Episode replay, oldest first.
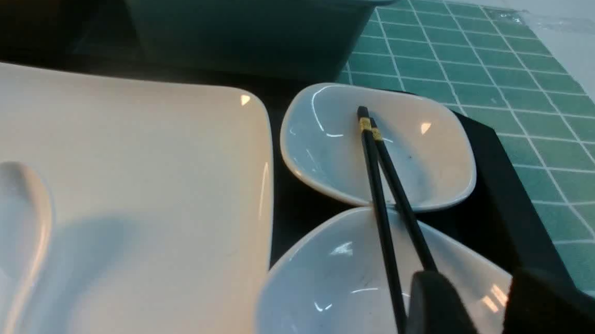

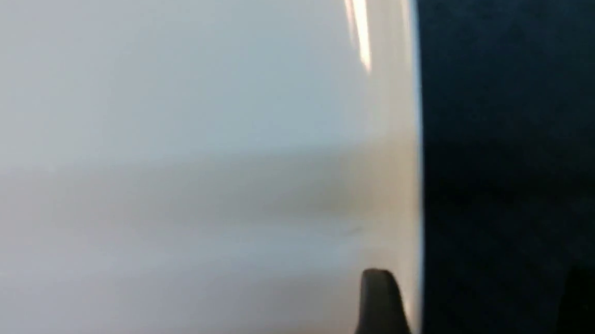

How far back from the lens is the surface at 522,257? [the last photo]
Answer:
about 0.151 m
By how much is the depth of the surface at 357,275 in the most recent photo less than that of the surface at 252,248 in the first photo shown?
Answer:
0.100 m
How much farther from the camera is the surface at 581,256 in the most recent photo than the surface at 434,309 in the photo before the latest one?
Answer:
0.057 m
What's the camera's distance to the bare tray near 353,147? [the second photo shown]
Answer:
about 0.154 m
